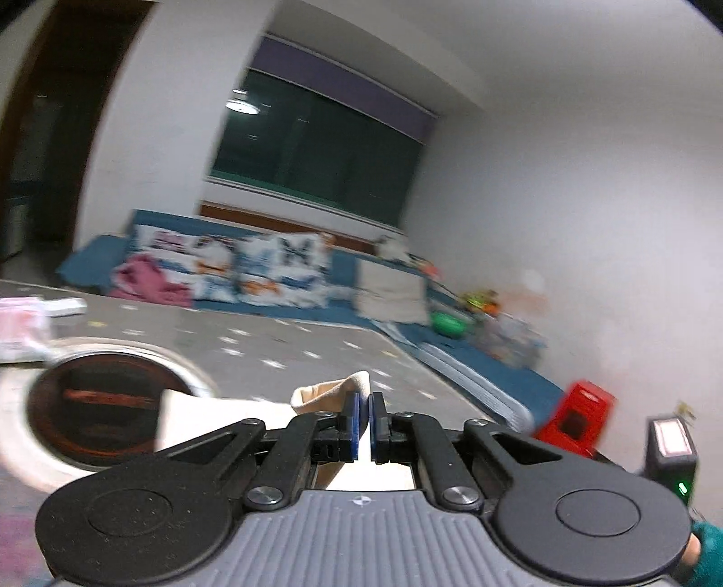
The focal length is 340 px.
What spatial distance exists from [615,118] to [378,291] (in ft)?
7.492

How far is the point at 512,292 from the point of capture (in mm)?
2347

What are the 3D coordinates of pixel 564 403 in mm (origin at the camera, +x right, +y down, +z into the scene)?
(1123, 482, 1603)

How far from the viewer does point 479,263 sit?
103.41 inches

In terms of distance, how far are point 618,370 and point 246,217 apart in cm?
266.8

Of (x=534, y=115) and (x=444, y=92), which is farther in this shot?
(x=444, y=92)

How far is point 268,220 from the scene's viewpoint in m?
2.324

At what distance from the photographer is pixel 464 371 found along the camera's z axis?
1.765 m

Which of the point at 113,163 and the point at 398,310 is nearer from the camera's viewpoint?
the point at 113,163

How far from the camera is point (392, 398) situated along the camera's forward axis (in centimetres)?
56.0

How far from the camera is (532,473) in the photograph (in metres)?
0.065

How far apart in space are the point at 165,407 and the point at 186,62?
2.137 meters

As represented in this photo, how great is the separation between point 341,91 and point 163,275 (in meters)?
2.330

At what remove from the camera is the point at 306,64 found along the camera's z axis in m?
2.309

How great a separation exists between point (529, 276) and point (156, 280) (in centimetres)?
235.7

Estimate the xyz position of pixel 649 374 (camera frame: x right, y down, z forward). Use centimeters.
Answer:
(169.7, 33.4, 143.8)

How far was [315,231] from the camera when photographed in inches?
105.54

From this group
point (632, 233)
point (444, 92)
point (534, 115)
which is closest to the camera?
point (632, 233)

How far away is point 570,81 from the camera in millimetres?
1815

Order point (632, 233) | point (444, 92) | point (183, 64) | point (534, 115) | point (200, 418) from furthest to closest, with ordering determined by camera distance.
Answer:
point (444, 92), point (534, 115), point (632, 233), point (183, 64), point (200, 418)

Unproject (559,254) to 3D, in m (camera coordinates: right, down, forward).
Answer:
(1.371, -0.444, 2.043)

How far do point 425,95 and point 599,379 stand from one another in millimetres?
2889
